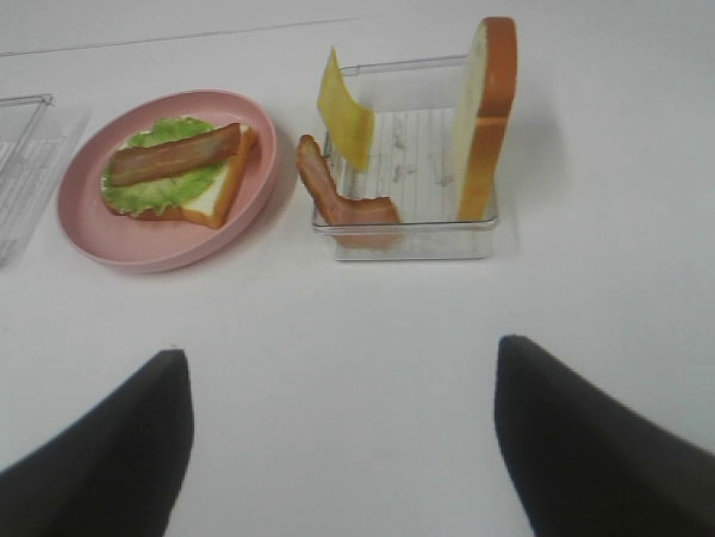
<question>Left or right of the gripper: the yellow cheese slice at [348, 119]? Reply in plain English.</question>
<answer>Relative to my fingers, the yellow cheese slice at [348, 119] is on my right.</answer>
<question>Report the distance the pink plate at [125, 244] lies ahead of the fingertips along the gripper's heading. Give it in inches. Reply in plain English.</question>
<answer>Depth-wise, along the approach, the pink plate at [125, 244] lies in front of the fingers by 14.8 inches.</answer>
<question>Find the depth of the bread slice at [489, 90]. Give it in inches. Reply in plain English.</question>
<answer>In camera coordinates, the bread slice at [489, 90] has a depth of 14.6 inches.</answer>
